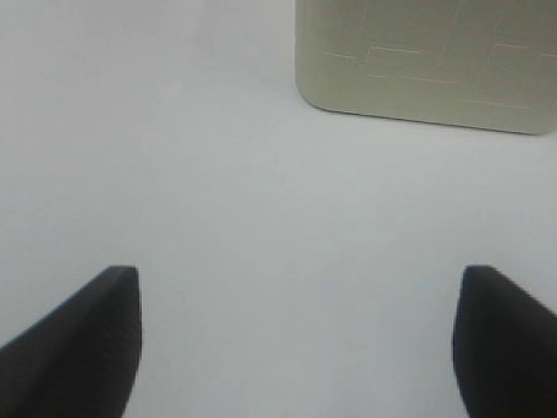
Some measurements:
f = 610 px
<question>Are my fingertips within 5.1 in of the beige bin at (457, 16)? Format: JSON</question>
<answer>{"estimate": false}</answer>
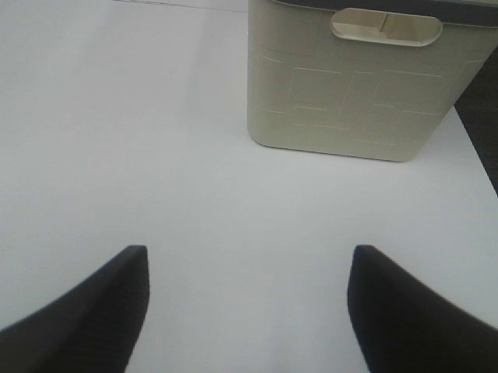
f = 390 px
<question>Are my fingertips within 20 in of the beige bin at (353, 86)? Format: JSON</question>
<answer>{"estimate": true}</answer>
